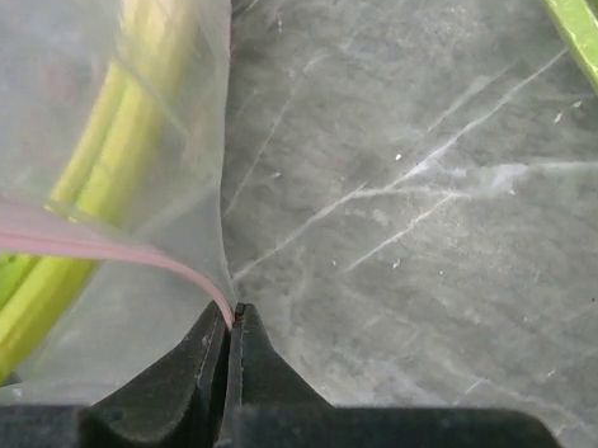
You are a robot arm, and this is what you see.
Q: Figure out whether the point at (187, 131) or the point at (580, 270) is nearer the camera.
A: The point at (580, 270), I think.
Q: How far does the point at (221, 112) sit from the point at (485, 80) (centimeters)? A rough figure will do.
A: Roughly 13 cm.
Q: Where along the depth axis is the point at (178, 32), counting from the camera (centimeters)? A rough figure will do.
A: About 27 cm from the camera.
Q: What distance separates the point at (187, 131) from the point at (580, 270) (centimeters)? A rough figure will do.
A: Best guess: 19 cm.
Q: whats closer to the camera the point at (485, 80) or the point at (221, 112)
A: Pretty sure it's the point at (485, 80).
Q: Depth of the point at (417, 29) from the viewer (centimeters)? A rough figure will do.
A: Close to 27 cm.
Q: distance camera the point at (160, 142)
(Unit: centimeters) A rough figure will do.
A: It's 26 cm away.
